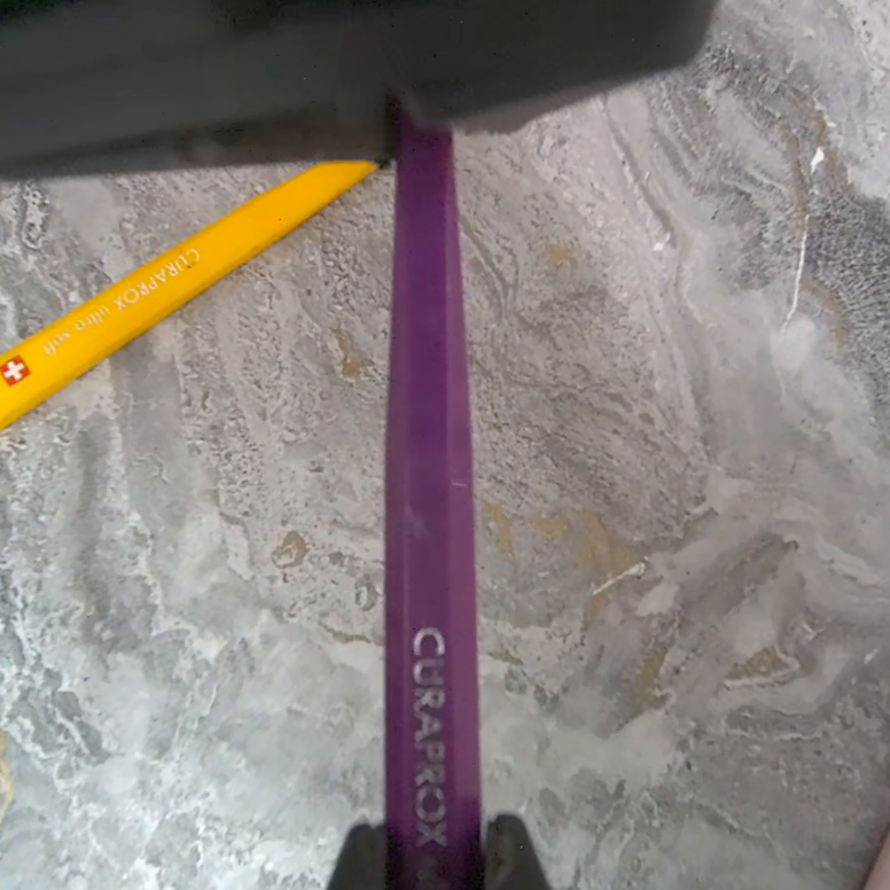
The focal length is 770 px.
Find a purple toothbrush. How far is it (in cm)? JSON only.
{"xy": [435, 813], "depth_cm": 8.5}
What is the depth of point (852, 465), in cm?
20.1
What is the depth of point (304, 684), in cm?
18.1
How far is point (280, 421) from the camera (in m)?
0.193
